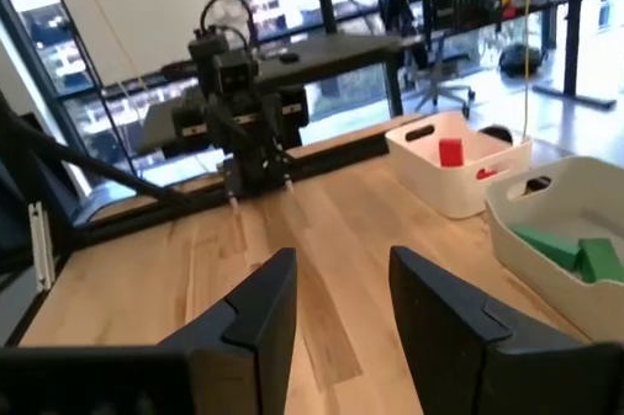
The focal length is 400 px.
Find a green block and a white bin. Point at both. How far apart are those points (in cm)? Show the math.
Green block: at (561, 250), depth ~ 40.5 cm
White bin: at (448, 186), depth ~ 51.6 cm
Difference across the image ~ 10.4 cm
Depth difference = 51.6 - 40.5 = 11.1 cm
Distance = sqrt(difference across the image**2 + depth difference**2) = sqrt(10.4**2 + 11.1**2) = 15.2 cm
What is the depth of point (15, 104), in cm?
299.2
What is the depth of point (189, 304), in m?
0.511
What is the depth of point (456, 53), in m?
3.444
